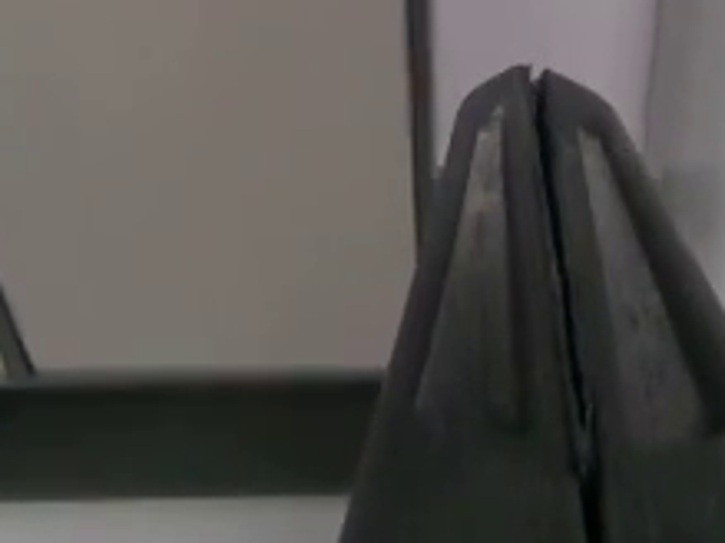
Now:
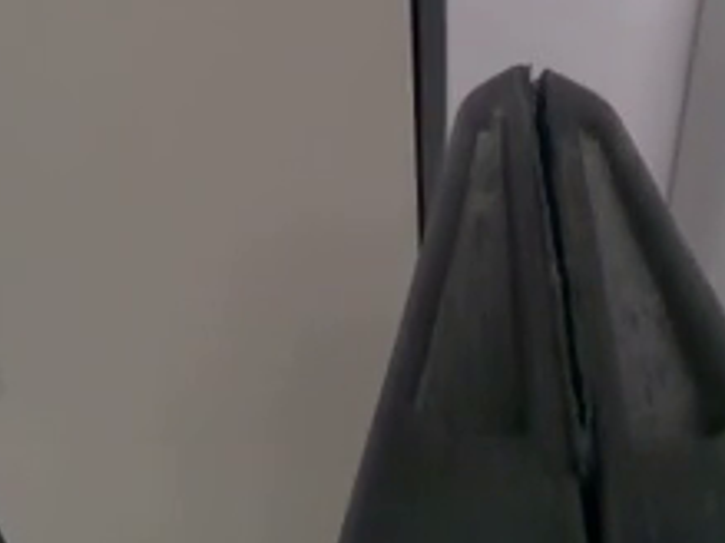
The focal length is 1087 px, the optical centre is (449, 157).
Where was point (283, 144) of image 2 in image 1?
out of view
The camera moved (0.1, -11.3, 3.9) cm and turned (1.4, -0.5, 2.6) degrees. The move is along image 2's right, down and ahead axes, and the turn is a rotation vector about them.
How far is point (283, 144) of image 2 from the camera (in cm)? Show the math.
Match in image 1: out of view, so can't triangulate
Depth by eye ≈ 39.3 cm
